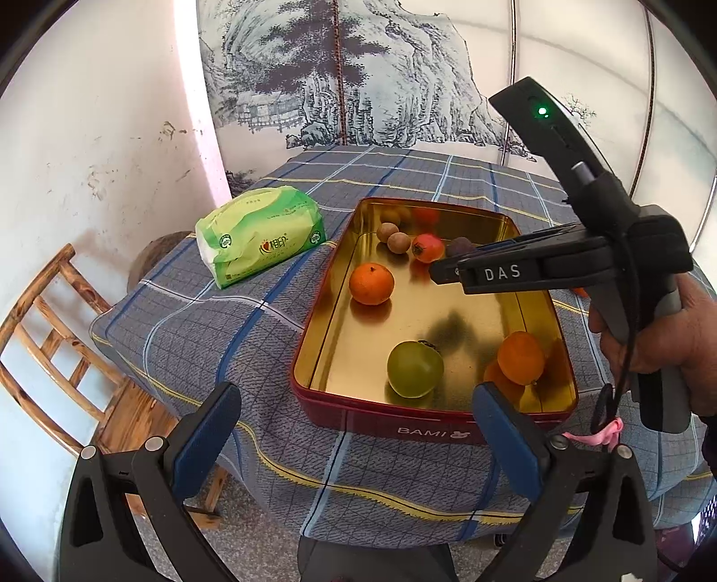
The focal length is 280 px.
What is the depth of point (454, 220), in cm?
29.4
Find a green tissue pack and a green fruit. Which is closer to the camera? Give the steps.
Green tissue pack: at (260, 235), depth ≈ 26.0 cm
Green fruit: at (415, 368), depth ≈ 16.5 cm
Comparison: 16.5 < 26.0
Answer: green fruit
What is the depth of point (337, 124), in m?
0.713
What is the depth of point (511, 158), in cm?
65.6
